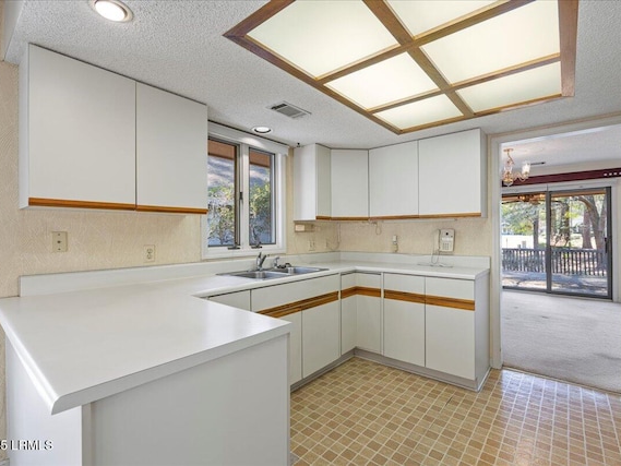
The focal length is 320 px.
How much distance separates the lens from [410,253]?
3.51m

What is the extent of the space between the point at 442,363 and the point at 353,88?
230 centimetres

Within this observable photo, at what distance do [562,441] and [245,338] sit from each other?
7.05 ft

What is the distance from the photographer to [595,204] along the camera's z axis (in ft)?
18.9

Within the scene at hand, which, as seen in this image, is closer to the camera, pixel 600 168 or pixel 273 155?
pixel 273 155

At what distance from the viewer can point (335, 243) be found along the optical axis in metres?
4.03

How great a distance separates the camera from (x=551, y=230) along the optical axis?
6.23 m

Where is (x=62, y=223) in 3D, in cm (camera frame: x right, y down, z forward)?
(-147, -6, 191)

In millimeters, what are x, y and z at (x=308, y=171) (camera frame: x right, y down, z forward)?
(-20, -655, 3397)

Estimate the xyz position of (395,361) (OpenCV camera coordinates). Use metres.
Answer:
(0.80, 1.21, 2.96)

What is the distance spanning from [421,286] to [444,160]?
1.20 m

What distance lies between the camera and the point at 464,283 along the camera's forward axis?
2.56 meters

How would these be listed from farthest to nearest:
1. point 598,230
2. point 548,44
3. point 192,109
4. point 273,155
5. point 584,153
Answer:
point 598,230, point 584,153, point 273,155, point 192,109, point 548,44

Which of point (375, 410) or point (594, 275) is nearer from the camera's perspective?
point (375, 410)

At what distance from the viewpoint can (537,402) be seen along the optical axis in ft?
7.67

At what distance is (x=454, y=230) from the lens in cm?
324

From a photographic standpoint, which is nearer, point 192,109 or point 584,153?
point 192,109

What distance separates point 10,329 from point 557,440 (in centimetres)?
286

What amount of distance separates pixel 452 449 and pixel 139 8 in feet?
9.02

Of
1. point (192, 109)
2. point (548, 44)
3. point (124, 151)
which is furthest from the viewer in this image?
point (192, 109)

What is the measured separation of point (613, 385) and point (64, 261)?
13.6 ft

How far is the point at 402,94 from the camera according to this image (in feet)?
7.07

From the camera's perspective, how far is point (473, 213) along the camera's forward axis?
281 cm
